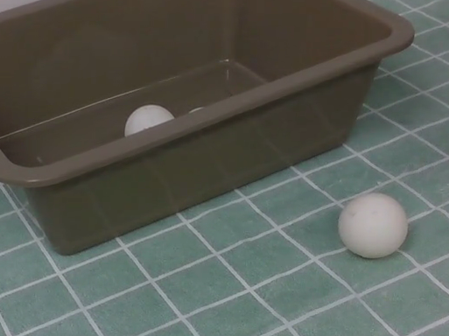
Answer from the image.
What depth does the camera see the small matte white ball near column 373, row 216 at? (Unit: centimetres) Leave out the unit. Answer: 47.8
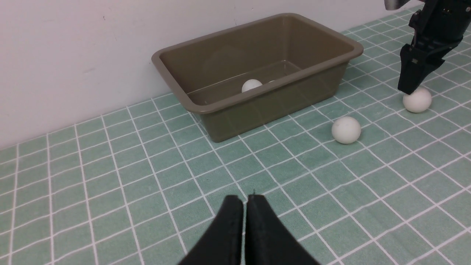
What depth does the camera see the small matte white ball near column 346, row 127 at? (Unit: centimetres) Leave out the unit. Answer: 47.6
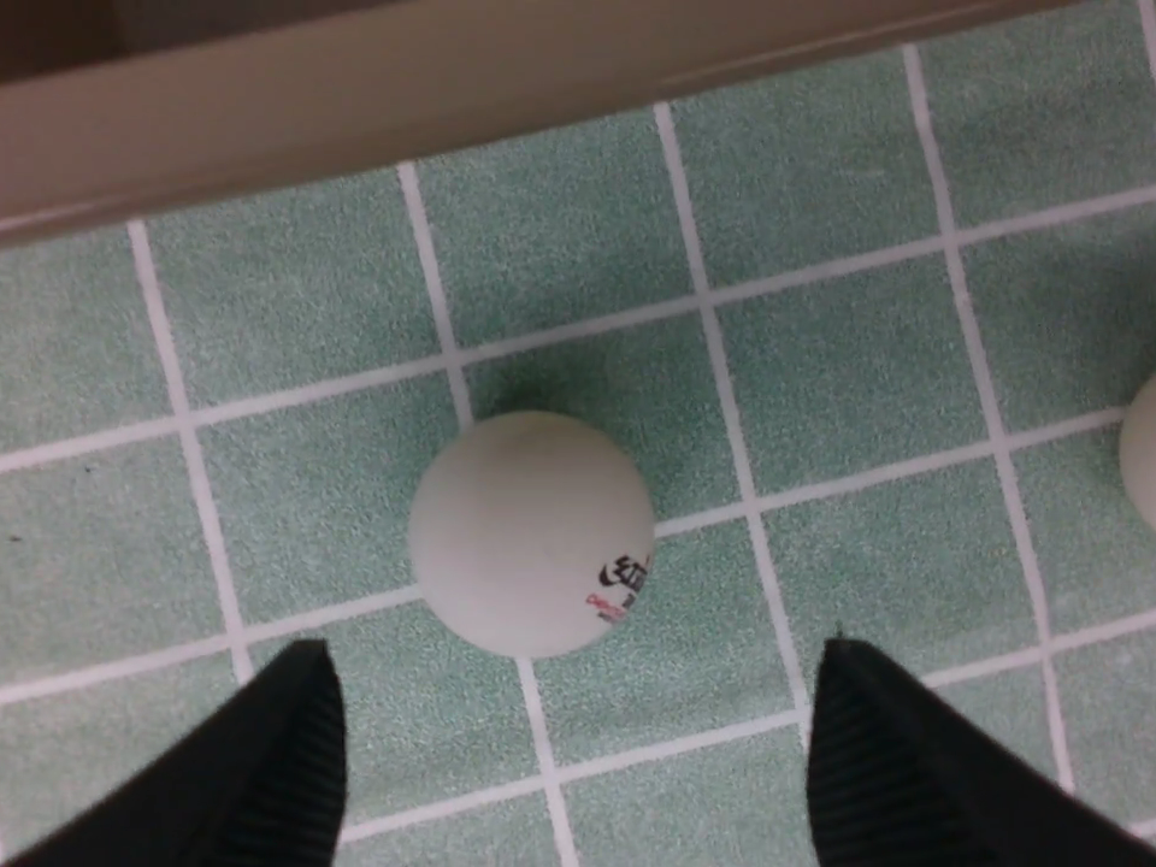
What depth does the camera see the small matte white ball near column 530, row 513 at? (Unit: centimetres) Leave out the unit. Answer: 16.3
